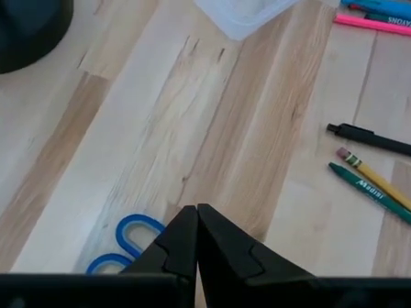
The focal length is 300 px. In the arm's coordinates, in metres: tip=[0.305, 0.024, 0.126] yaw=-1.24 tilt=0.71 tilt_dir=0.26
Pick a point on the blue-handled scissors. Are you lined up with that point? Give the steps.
Blue-handled scissors: pixel (135, 236)
Going straight down, the gripper lands at: (174, 251)
Error right in the picture ≈ -0.032 m
Error up in the picture ≈ 0.011 m
Picture right, in the arm's axes = (cos(yaw), sin(yaw)) = (cos(-1.24), sin(-1.24)) = (0.325, -0.946)
Picture up, in the arm's axes = (-sin(yaw), cos(yaw)) = (0.946, 0.325)
Move = error right · picture right + error up · picture up = -0.032 · (0.325, -0.946) + 0.011 · (0.946, 0.325) = (0.000, 0.034) m
Goal = tip + move = (0.305, 0.024) + (0.000, 0.034) = (0.305, 0.058) m
Distance to move = √(0.000² + 0.034²) = 0.034 m
Lined up (within 0.02 m)? 0.034 ≥ 0.02, so no
